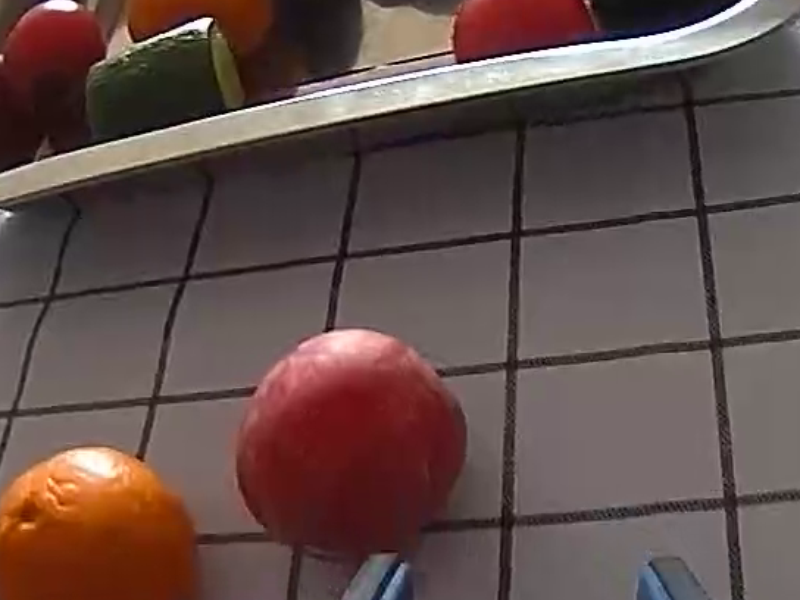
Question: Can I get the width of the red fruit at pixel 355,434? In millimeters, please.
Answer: 38 mm

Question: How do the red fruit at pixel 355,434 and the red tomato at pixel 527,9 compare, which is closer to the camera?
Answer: The red fruit

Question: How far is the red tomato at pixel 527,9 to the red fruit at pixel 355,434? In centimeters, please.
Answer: 11.5 cm

